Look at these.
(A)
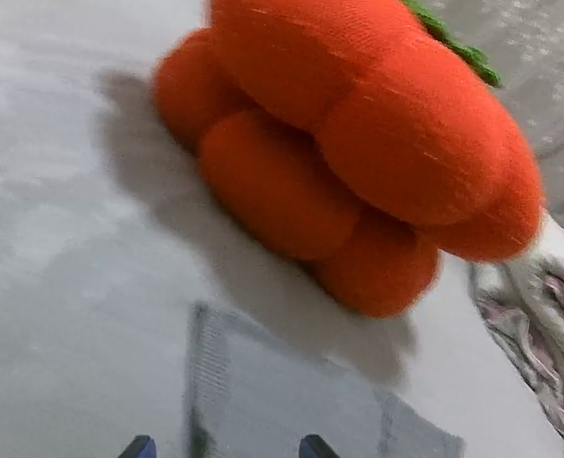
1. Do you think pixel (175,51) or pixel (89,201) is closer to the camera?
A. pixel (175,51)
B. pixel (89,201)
B
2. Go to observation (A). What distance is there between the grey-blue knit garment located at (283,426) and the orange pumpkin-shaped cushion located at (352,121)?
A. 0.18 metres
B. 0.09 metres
A
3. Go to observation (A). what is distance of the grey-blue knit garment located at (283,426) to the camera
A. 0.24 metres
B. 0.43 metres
A
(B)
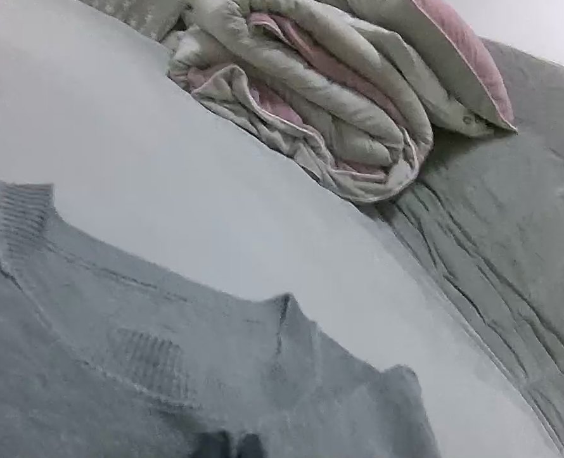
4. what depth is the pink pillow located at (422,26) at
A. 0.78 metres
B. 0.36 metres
A
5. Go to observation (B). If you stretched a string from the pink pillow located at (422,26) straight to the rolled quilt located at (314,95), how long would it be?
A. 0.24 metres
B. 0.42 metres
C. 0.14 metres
A
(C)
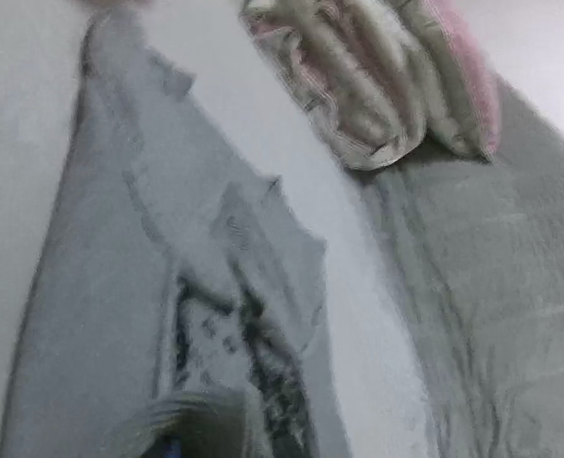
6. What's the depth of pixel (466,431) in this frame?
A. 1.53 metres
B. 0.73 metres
B
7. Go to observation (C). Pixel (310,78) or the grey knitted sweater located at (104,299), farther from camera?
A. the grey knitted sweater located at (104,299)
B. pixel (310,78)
B
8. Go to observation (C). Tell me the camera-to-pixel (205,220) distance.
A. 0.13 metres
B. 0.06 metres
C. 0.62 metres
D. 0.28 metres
D
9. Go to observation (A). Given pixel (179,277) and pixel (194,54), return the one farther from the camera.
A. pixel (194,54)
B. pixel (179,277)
A
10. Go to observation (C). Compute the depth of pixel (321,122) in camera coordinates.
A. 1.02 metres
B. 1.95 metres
A
